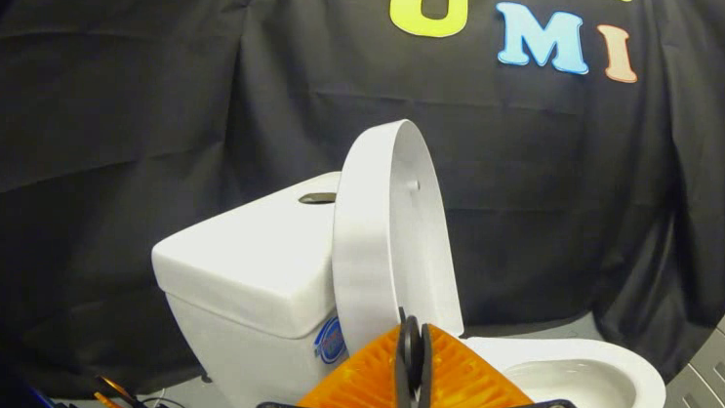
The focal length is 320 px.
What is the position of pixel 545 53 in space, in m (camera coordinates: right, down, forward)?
(0.644, -0.643, 0.905)

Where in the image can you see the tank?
(246, 263)

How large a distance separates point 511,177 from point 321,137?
2.112ft

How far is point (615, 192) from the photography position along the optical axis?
3.155 ft

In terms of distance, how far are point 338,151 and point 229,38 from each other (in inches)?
23.41

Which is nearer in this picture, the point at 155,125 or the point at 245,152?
the point at 155,125

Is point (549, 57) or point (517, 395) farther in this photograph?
point (549, 57)

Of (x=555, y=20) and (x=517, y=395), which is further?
(x=555, y=20)

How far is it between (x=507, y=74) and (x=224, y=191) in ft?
3.42

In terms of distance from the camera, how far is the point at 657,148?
33.46 inches

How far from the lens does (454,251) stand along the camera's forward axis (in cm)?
102.8

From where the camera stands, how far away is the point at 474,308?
1.07 metres

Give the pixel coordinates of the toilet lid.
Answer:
(384, 233)

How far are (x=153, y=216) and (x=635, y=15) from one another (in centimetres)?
209.3

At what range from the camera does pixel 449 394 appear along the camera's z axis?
0.08 m

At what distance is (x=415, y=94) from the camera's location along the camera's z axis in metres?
0.96

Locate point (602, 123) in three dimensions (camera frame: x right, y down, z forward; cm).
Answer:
(89.0, -35.4, 92.2)

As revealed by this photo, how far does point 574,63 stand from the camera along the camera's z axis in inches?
35.28

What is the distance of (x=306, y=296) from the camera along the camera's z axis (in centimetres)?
15.9
